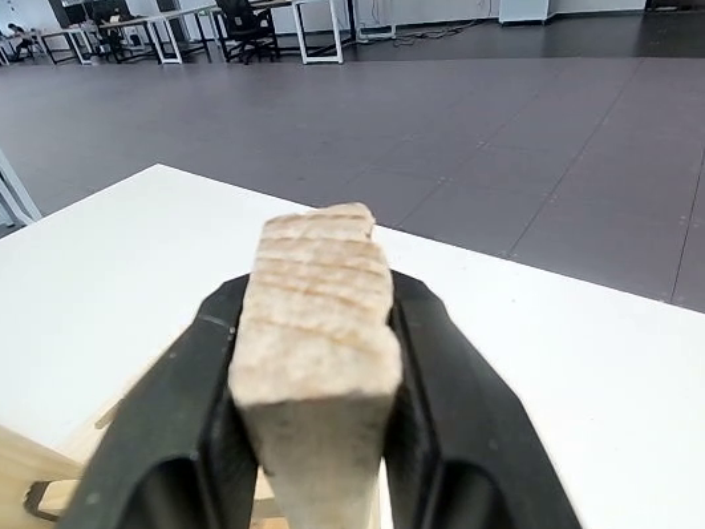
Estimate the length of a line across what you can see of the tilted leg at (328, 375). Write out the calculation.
Physical size ≈ 2.6 cm
Edges: (229, 375), (401, 375)
Size in pixels = 401 - 229 = 172 px
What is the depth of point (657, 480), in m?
0.24
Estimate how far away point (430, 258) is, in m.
0.44
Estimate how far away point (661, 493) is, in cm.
23.2
